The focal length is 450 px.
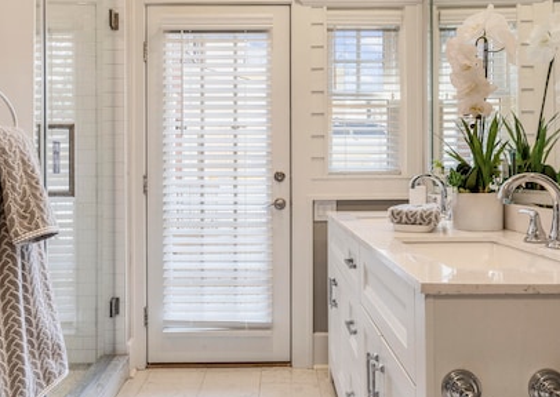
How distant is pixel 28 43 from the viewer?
1.29 metres

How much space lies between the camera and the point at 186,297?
2409 mm

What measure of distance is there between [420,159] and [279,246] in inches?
34.6

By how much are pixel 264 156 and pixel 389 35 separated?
36.9 inches

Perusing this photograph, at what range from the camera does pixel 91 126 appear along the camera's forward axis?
7.06ft

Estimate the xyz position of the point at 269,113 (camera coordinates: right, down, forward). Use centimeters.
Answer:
(-6, -45, 236)

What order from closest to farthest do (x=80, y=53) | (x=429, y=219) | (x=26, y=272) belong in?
(x=26, y=272), (x=429, y=219), (x=80, y=53)

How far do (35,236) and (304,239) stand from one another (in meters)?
1.58

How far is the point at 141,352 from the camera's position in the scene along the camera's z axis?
7.92 feet

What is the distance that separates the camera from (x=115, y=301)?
231 centimetres

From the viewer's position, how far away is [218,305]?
2.41 metres

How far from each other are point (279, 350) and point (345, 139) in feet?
3.89

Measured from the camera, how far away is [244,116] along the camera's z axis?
7.73 ft

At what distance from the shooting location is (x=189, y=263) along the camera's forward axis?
94.6 inches

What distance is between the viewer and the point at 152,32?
7.73 feet

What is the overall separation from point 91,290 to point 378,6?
2.04 m

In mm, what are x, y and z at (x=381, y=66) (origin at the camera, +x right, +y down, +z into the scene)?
(543, -707, 2359)

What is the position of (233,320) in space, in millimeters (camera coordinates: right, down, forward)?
(-246, 647, 2421)

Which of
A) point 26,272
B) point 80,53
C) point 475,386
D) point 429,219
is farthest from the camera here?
point 80,53

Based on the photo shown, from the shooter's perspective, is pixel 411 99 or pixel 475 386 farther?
pixel 411 99

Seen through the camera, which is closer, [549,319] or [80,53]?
[549,319]

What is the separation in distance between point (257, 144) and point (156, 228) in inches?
27.6

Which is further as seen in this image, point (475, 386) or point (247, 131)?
point (247, 131)
